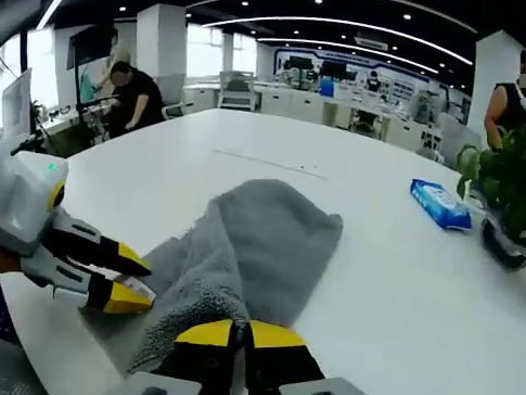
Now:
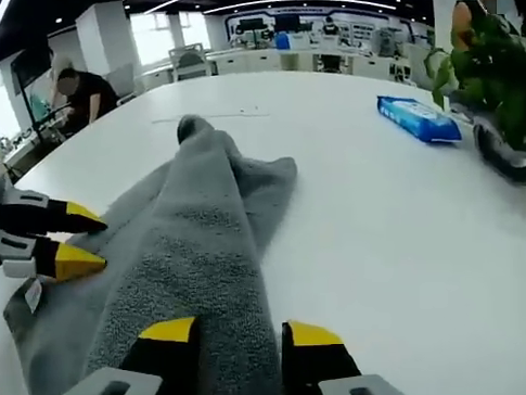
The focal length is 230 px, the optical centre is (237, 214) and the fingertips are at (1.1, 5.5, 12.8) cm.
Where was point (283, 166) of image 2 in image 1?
[333, 221]
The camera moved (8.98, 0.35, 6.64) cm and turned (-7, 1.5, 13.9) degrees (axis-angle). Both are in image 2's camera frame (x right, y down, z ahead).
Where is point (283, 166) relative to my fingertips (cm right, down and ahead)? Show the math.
In image 1: (333, 221)
Lens distortion: too large to triangulate
Depth ≈ 23.2 cm
Right of the camera ≈ 4.8 cm
Down from the camera ≈ -5.0 cm
Offset = (right, down, depth) - fingertips = (4.8, -5.0, 23.2) - (1.1, 5.5, 12.8) = (3.7, -10.5, 10.4) cm
Between the fingers? no
